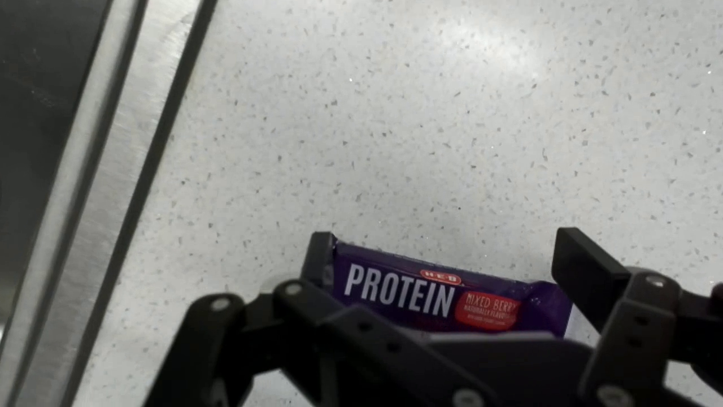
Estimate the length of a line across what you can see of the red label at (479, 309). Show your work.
Actual size ≈ 3.4 cm
Edge pixels: (456, 304), (515, 317)
Size in pixels = √((515 - 456)² + (317 - 304)²) = 60 px
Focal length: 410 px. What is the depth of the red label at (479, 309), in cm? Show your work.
Distance from the camera = focal length · actual size / size in pixels = 410 · 3.4 / 60 = 23.2 cm
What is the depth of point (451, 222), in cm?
22.8
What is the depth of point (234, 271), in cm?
23.3
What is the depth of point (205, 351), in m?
0.09
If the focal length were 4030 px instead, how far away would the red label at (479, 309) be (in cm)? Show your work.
Distance from the camera = focal length · actual size / size in pixels = 4030 · 3.4 / 60 = 228.4 cm
